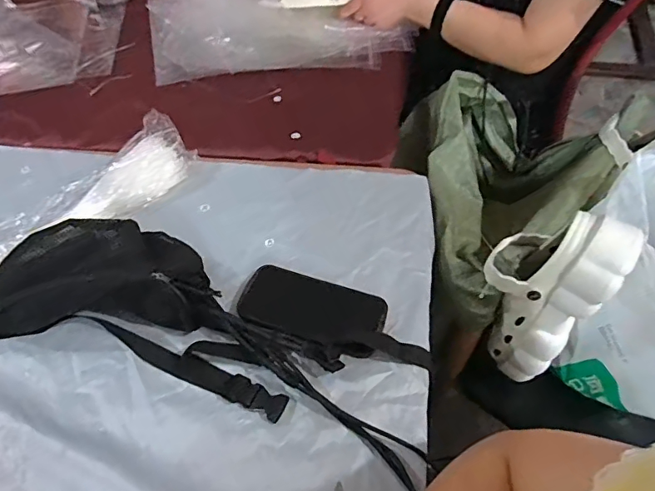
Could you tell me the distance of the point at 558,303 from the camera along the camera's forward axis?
1.842 feet

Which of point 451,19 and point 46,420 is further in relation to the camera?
point 451,19

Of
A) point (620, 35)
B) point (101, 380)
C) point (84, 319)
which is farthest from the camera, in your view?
point (620, 35)

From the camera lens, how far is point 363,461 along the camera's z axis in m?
0.45

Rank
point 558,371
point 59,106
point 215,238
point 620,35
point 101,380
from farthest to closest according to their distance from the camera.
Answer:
point 620,35 → point 59,106 → point 558,371 → point 215,238 → point 101,380

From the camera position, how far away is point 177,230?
2.087ft

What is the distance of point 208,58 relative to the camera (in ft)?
2.80

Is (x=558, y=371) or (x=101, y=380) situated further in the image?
(x=558, y=371)

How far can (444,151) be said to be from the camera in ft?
2.55

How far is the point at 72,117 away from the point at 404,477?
2.455 ft

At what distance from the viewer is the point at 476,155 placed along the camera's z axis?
945 millimetres

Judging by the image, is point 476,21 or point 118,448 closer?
point 118,448

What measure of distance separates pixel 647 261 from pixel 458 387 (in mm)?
323

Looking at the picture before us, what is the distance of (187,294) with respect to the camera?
504 mm

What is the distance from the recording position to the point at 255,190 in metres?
0.69

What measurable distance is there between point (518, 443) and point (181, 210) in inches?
19.79

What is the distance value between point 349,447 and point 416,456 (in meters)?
0.07

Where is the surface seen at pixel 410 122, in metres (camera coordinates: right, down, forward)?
(0.159, -0.231, 0.953)

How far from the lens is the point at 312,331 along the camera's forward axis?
1.720 feet

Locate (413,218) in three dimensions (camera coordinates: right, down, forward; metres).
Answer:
(0.110, -0.032, 0.626)

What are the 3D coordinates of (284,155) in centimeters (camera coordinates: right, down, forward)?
(-6.6, -13.3, 74.2)

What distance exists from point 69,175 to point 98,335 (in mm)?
286

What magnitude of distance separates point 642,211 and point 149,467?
0.64 m
